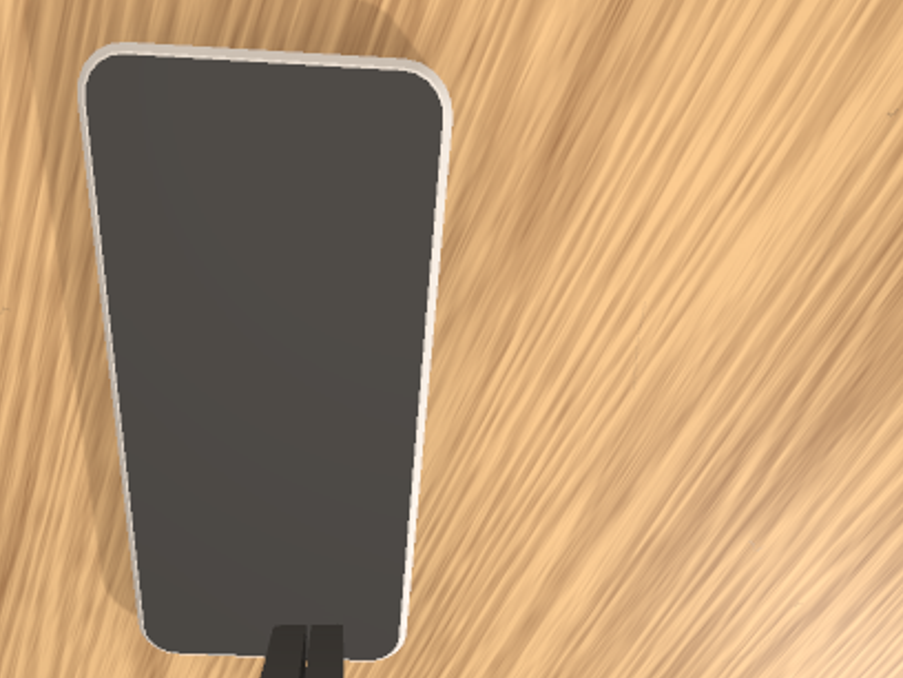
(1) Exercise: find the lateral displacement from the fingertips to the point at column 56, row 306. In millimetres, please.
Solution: Left: 57 millimetres.
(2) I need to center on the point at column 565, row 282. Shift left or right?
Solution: Right.
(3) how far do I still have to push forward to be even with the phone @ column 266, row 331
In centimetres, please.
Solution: 4.1 centimetres.
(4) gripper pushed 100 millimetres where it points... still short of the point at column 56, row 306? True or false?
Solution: False.
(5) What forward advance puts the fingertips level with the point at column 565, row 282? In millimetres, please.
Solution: 47 millimetres.
